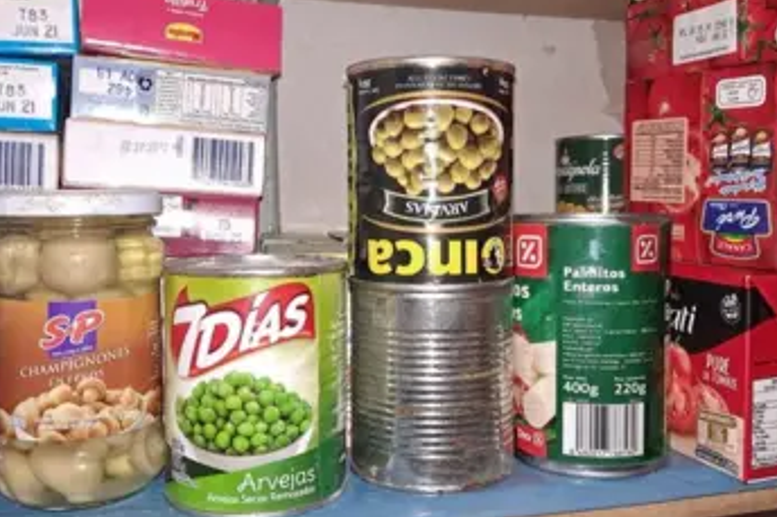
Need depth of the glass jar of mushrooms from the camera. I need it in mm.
about 529 millimeters
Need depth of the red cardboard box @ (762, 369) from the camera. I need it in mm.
about 580 millimeters
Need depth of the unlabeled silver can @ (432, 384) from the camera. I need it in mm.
about 554 millimeters
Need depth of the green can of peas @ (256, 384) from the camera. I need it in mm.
about 530 millimeters
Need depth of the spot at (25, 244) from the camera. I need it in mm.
about 536 millimeters
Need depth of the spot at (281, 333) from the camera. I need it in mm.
about 531 millimeters
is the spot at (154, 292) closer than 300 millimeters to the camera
no
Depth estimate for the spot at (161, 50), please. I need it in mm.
about 606 millimeters
